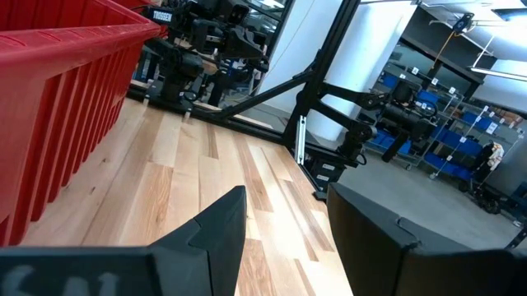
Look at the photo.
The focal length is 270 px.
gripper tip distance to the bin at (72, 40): 168 millimeters
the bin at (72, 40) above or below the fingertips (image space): above
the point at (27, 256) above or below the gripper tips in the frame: below
